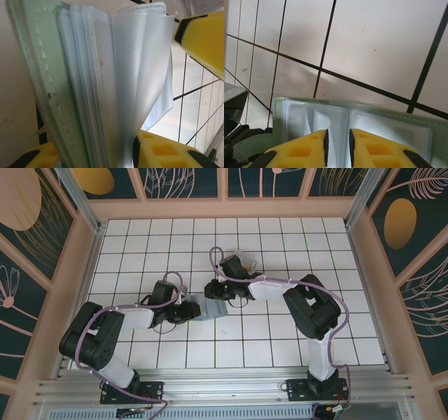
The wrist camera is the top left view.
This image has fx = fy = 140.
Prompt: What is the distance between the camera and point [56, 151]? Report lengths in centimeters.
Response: The distance from the camera to point [56, 151] is 6.3 cm.

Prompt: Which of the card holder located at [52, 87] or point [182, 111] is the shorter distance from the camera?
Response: In this photo, of the card holder located at [52, 87] and point [182, 111], the one closer to the camera is the card holder located at [52, 87].

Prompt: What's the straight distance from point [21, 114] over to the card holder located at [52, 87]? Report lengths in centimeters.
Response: The estimated distance from the card holder located at [52, 87] to point [21, 114] is 2.6 cm.

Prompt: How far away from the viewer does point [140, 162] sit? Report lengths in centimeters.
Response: Along the camera's viewing axis, point [140, 162] is 6.9 cm out.

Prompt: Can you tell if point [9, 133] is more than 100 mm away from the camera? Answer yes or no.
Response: no

